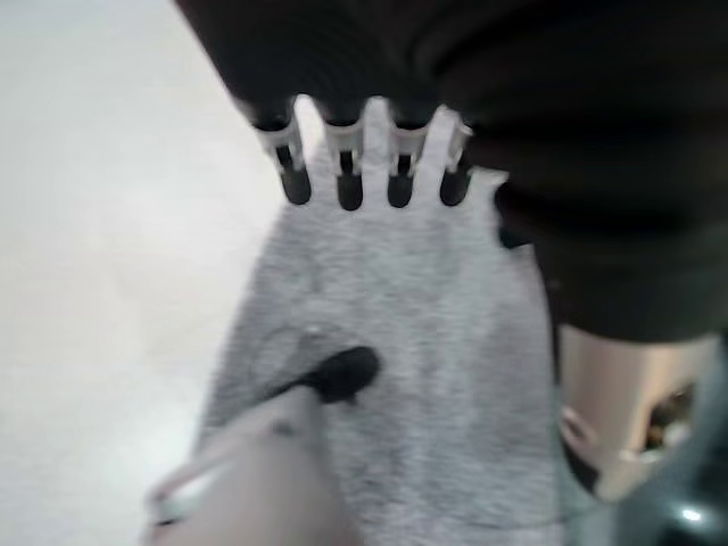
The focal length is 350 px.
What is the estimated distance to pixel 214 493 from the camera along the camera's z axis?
0.616 feet

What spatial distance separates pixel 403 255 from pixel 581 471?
22.37 inches

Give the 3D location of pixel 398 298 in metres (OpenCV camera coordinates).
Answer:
(0.048, 0.010, 0.625)

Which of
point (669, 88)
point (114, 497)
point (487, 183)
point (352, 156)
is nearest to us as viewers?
point (669, 88)

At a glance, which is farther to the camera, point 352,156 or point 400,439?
point 400,439

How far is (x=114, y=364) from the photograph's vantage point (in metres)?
0.584

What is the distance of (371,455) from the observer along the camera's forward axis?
565 mm

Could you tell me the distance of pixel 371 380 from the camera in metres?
0.589

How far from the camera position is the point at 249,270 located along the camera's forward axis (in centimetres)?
62.6

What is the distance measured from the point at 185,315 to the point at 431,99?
0.635m

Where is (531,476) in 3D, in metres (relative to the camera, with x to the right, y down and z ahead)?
(0.255, 0.291, 0.567)

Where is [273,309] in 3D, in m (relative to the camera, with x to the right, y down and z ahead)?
(-0.168, 0.030, 0.611)

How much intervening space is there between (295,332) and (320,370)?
0.077 m

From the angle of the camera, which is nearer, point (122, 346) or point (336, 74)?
point (336, 74)

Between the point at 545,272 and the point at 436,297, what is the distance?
0.575 metres

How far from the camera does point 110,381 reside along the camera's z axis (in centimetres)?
57.8

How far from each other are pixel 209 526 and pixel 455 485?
0.483 m

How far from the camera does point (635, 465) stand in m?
0.076

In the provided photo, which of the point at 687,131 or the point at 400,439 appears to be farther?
the point at 400,439

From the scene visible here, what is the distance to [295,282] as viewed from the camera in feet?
2.047

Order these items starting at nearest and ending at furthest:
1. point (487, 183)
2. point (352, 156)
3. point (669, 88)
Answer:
point (669, 88), point (352, 156), point (487, 183)

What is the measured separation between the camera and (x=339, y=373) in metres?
0.590

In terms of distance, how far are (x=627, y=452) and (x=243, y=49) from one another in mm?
113
